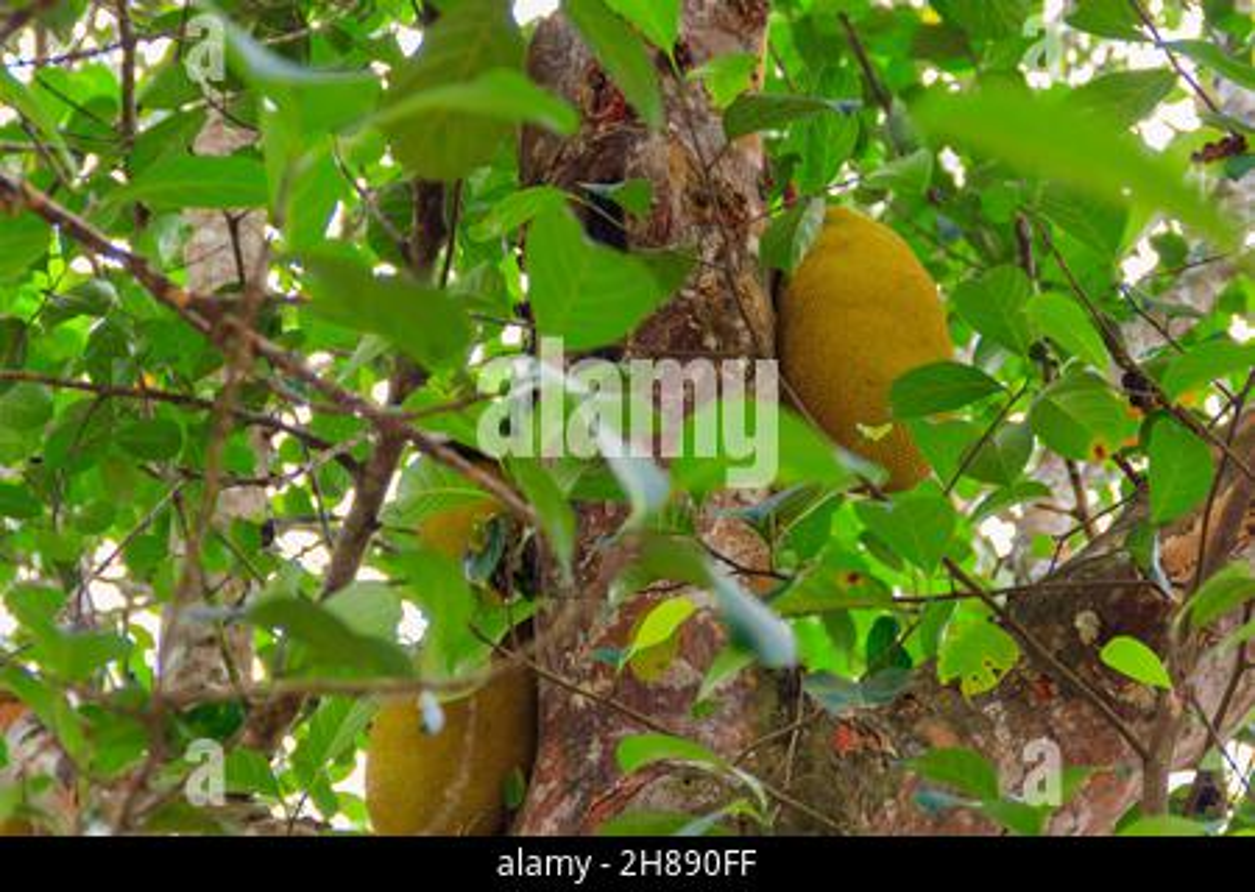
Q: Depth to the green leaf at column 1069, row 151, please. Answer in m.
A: 1.09m.
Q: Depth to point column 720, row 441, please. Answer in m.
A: 1.42m.
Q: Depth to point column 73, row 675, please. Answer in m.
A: 1.45m.
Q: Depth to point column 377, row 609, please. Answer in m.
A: 1.60m.
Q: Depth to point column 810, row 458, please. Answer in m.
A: 1.35m.
